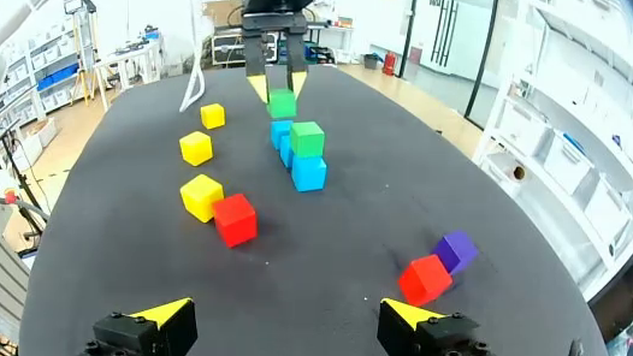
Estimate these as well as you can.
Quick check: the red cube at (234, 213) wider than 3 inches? No
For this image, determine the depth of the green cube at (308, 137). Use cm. 25.0 centimetres
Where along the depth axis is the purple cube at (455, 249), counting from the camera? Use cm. 19.4 centimetres
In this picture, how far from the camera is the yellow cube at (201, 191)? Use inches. 8.7 inches
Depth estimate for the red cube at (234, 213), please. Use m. 0.206 metres
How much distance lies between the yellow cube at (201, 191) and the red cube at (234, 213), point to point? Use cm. 4.4 centimetres
